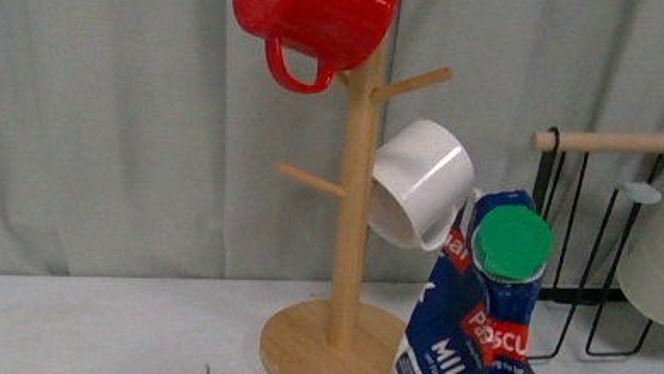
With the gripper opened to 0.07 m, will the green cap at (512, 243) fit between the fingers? Yes
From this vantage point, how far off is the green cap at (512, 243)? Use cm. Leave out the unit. 28
